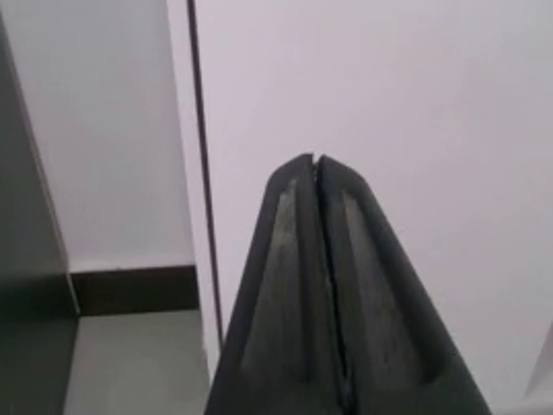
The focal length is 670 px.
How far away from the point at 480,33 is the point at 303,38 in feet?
0.29

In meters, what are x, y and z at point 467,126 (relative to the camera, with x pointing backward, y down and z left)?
(-0.378, -0.045, -0.104)

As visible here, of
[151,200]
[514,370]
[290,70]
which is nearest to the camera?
[290,70]

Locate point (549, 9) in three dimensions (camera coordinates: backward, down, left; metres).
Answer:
(-0.338, -0.097, -0.133)

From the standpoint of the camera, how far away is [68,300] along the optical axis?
2.534 feet

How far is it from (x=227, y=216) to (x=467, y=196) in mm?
144

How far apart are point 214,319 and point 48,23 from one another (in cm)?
31.6

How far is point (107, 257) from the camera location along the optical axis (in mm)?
771

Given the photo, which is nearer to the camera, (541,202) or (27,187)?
(541,202)

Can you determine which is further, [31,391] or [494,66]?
[31,391]

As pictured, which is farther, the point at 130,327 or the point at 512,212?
the point at 130,327

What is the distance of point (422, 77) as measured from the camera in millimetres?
355

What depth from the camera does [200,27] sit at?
327mm

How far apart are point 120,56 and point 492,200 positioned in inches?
14.42

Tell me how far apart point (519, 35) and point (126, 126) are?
1.373ft

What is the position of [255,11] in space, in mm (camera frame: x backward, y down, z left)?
(-324, -93, 11)

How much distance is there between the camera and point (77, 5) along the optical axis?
0.59m

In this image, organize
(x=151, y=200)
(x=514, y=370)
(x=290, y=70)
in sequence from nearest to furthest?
(x=290, y=70) < (x=514, y=370) < (x=151, y=200)

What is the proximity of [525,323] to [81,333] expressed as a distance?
20.18 inches

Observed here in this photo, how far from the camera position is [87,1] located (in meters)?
0.58

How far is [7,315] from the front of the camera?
0.57 m

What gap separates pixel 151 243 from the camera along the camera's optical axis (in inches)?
30.05

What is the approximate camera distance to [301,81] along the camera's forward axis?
350 millimetres
